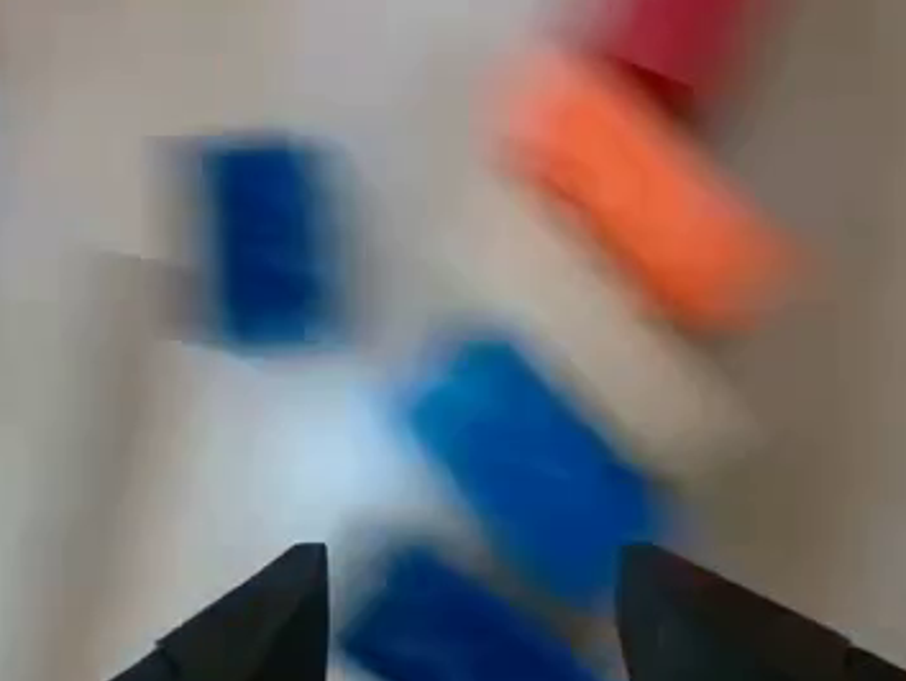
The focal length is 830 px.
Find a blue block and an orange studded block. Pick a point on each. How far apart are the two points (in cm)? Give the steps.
Blue block: pixel (484, 672), depth ~ 18.4 cm
Orange studded block: pixel (600, 149), depth ~ 17.4 cm
Gap across the image ~ 11.5 cm
Depth gap = 18.4 - 17.4 = 1.0 cm
Total distance = sqrt(gap across the image**2 + depth gap**2) = sqrt(11.5**2 + 1.0**2) = 11.5 cm
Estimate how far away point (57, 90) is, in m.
0.222
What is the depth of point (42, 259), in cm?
22.1
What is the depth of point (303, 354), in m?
0.211
